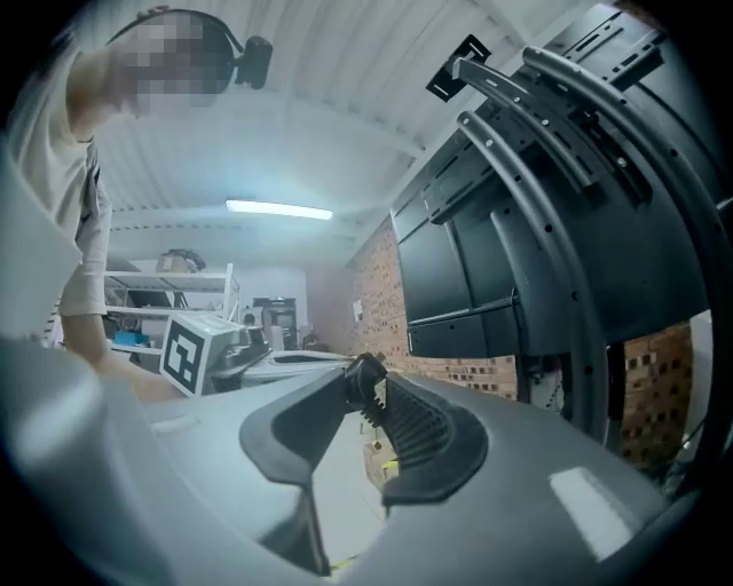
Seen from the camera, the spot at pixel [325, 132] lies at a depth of 4 feet.
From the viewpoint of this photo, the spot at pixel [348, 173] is 6 feet away.
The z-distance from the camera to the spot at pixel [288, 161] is 5 feet.
